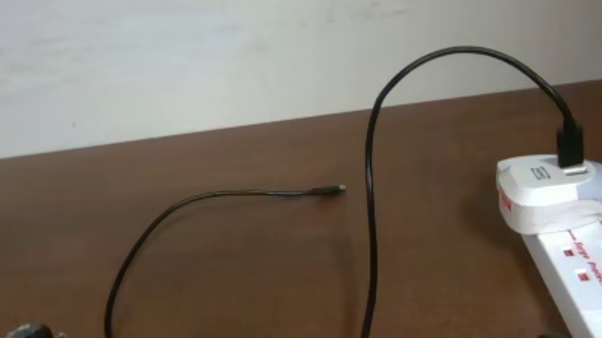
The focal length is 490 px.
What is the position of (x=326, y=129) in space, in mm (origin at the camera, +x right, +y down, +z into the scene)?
(31, -47, 589)

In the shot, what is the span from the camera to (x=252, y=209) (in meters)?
0.46

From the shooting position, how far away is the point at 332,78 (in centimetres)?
60.4

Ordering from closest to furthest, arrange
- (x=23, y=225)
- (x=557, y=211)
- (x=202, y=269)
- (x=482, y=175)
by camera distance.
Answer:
(x=557, y=211) < (x=202, y=269) < (x=482, y=175) < (x=23, y=225)

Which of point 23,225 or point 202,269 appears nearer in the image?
point 202,269

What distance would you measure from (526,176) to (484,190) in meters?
0.10

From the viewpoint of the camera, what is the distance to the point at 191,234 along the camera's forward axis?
1.456 feet

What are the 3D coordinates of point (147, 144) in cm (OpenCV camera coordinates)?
(-19.9, -3.1, 63.7)

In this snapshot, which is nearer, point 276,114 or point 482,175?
point 482,175

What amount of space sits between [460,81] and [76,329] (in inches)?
19.32

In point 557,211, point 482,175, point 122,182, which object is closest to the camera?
point 557,211

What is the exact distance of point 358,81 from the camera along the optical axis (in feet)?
1.98

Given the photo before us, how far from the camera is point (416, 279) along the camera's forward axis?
350mm

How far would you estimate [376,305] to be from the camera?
33.4cm

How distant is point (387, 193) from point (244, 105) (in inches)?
9.82

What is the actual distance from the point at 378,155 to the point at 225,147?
0.19 metres

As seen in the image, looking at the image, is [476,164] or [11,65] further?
[11,65]

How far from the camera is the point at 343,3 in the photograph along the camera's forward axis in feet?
1.84

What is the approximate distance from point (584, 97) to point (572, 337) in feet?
1.20

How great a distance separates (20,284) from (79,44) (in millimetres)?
306

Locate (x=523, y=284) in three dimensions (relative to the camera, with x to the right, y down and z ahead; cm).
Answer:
(15.0, 7.8, 33.0)

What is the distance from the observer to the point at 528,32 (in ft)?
1.87

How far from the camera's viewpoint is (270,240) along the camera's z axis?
0.42 metres
